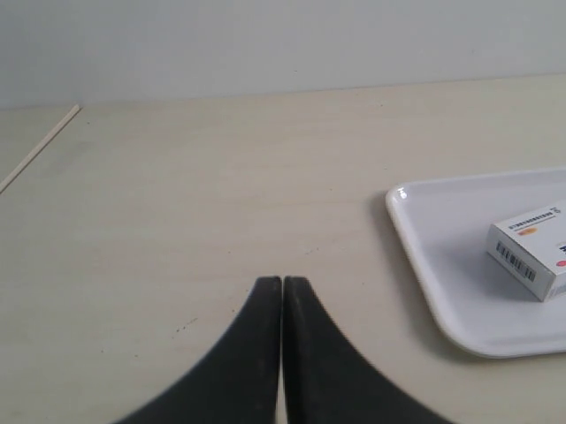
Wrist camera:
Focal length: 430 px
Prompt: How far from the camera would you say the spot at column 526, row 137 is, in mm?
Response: 488 millimetres

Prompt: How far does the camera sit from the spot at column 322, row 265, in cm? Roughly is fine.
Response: 36 centimetres

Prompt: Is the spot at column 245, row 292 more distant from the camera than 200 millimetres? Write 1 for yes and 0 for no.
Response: 1

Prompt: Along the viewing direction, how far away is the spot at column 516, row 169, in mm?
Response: 441 millimetres

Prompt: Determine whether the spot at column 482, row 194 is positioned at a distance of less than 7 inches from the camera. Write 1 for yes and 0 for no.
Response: 0

